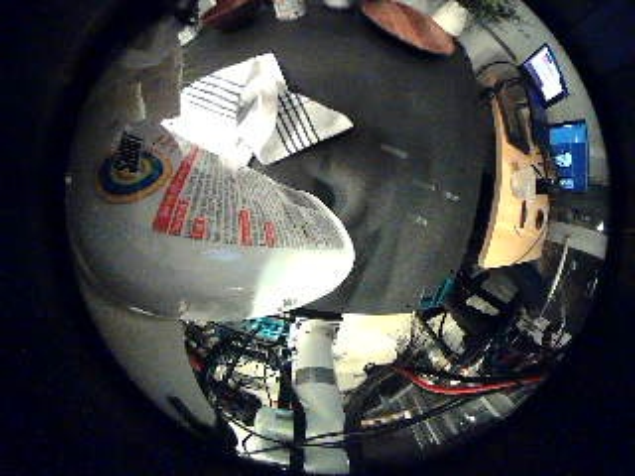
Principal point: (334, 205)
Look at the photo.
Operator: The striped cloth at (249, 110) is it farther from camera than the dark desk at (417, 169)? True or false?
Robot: false
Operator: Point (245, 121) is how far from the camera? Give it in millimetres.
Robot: roughly 170 mm
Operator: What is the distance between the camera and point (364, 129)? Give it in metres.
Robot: roughly 0.230 m
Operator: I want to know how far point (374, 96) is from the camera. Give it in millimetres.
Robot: roughly 227 mm
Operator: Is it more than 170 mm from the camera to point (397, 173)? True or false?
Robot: true
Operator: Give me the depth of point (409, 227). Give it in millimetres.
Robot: roughly 250 mm
